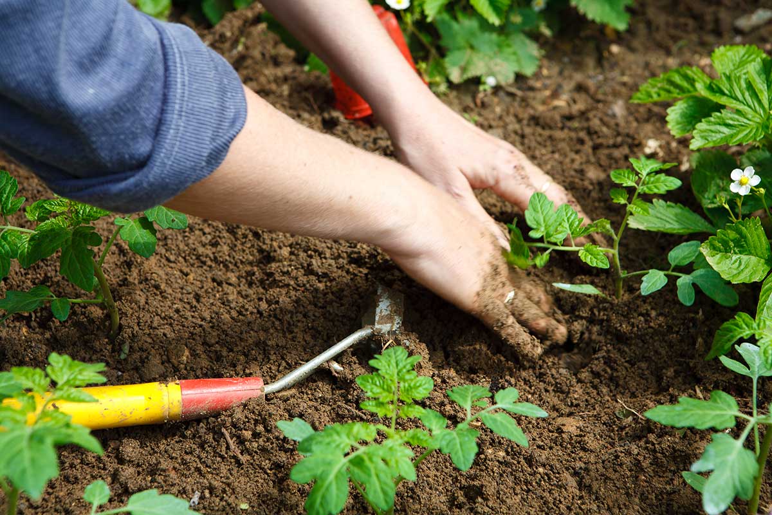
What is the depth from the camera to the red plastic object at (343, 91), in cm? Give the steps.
Edge pixels: (335, 97), (403, 33)
Real size across the view ≈ 7.0 cm
Size in pixels = √((403 − 335)² + (97 − 33)²) = 93 px
Focal length ≈ 1620 px
Distance = focal length × real size ÷ size in pixels = 1620 × 7.0 ÷ 93 = 121.9 cm
